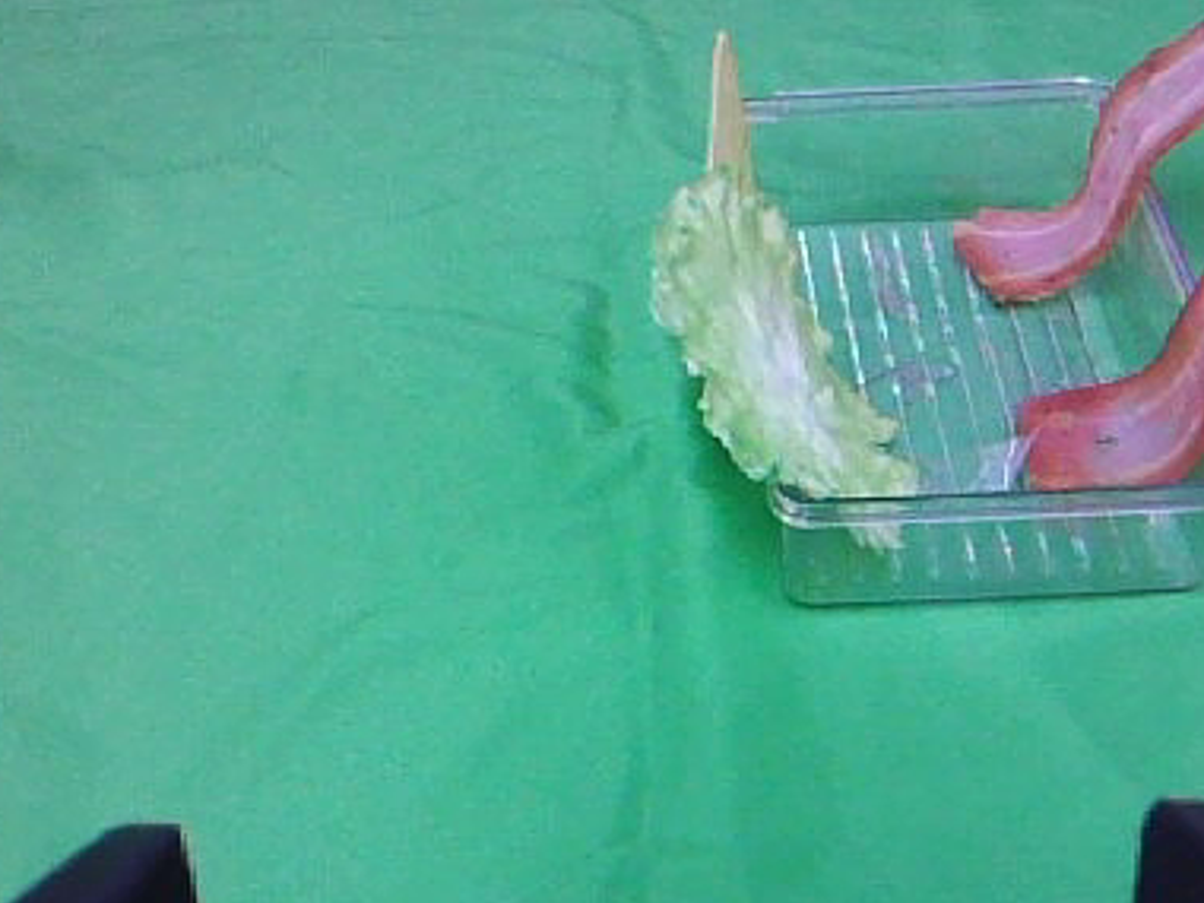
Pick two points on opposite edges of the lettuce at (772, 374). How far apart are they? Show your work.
Actual span ≈ 9.5 cm
Edge pixels: (675, 195), (838, 496)
Span in pixels = √((838 - 675)² + (496 - 195)²) = 342 px
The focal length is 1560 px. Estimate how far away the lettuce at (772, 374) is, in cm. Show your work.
Depth = focal length · actual span / span in pixels = 1560 · 9.5 / 342 = 43.3 cm
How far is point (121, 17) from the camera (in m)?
0.66
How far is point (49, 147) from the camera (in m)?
0.60
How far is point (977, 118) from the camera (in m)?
0.54
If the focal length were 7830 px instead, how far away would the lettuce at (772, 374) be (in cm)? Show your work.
Depth = focal length · actual span / span in pixels = 7830 · 9.5 / 342 = 217.5 cm
